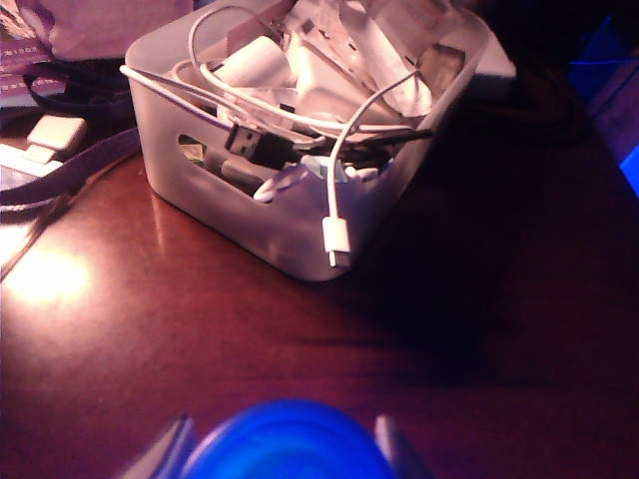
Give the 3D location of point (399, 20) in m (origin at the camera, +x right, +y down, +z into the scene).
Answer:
(0.052, -0.159, 0.329)

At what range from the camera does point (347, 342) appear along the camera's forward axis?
0.820 ft

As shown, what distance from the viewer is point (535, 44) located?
0.504 meters

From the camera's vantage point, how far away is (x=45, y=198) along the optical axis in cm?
26.4

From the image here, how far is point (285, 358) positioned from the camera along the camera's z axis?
0.238 m

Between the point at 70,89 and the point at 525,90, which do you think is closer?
the point at 70,89

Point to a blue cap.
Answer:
[291, 443]

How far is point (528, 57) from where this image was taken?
18.88 inches

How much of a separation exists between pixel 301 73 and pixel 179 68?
0.075 m

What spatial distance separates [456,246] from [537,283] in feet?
0.187

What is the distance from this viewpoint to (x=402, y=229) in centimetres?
30.8

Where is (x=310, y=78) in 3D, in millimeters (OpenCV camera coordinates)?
(-11, -102, 285)

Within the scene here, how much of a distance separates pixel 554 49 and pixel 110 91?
46.1 centimetres

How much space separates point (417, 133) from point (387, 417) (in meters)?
0.143

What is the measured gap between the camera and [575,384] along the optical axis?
261mm

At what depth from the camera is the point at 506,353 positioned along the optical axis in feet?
0.867

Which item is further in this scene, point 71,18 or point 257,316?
point 71,18

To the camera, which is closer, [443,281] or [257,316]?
[257,316]
